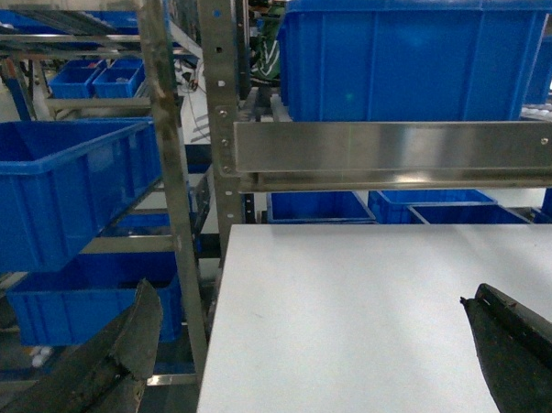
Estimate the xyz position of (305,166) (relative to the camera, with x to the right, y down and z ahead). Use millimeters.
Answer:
(44, -58, 536)

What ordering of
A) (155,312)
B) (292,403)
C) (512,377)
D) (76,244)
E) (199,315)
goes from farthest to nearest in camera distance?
1. (199,315)
2. (76,244)
3. (292,403)
4. (155,312)
5. (512,377)

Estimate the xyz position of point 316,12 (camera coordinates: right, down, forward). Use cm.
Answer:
(5.2, -24.5, 47.2)

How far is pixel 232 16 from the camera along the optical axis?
0.575m

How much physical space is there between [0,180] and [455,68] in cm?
62.6

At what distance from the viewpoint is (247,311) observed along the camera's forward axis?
17.66 inches

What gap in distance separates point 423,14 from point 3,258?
2.198 ft

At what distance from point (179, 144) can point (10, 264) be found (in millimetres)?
309

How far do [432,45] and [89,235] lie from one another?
629 millimetres

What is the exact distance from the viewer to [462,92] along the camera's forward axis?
1.673 feet

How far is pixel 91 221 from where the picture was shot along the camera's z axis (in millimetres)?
679

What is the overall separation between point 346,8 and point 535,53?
271 mm

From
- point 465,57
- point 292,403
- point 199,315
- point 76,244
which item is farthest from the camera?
point 199,315

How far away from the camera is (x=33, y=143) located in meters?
0.948

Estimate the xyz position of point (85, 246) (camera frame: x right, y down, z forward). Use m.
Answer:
(-0.332, 0.071, 0.653)

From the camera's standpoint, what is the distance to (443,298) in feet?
1.519

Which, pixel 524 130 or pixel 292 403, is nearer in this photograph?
pixel 292 403

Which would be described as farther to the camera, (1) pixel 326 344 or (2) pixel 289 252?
(2) pixel 289 252

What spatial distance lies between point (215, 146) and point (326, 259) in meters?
0.278

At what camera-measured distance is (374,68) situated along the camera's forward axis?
0.497 metres

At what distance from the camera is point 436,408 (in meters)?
0.328

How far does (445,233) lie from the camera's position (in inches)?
23.48

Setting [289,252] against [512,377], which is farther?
[289,252]
